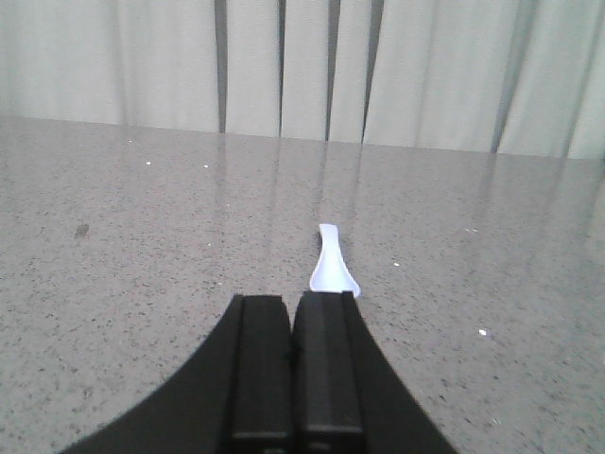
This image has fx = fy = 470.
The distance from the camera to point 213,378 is 0.08 m.
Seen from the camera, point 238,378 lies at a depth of 0.08 m.
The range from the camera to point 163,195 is 0.51 m.
